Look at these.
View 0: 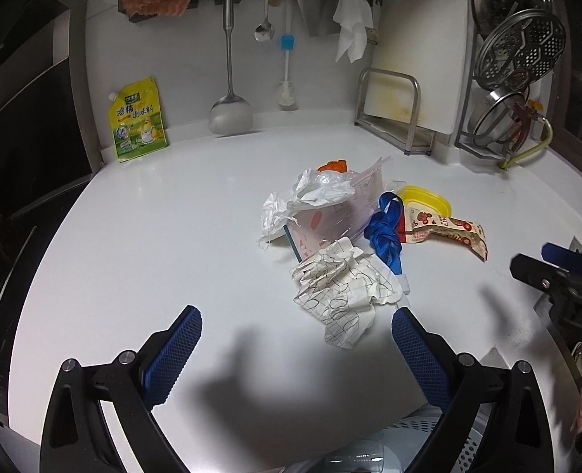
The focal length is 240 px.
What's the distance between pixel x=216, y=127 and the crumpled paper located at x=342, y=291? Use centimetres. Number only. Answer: 45.3
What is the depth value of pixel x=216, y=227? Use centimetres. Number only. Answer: 24.8
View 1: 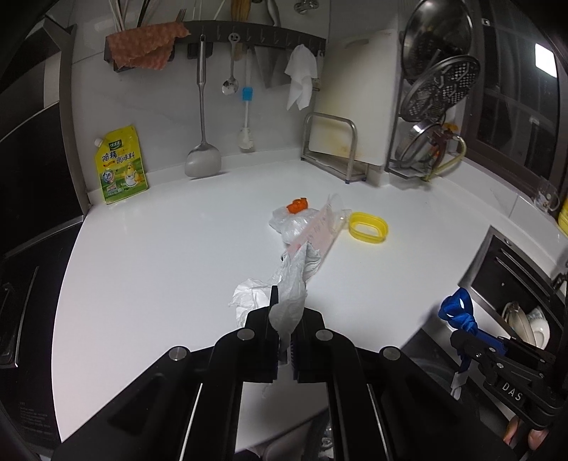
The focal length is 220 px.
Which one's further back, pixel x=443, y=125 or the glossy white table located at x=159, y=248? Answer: pixel x=443, y=125
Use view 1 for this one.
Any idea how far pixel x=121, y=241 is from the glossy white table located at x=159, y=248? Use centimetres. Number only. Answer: 9.5
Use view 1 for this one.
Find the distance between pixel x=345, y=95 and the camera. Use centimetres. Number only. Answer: 48.1
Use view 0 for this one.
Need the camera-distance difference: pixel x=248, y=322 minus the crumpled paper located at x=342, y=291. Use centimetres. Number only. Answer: 2.3
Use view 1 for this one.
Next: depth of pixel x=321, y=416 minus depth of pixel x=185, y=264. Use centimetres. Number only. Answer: -14.1
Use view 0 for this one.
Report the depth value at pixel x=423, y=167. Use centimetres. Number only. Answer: 39.4
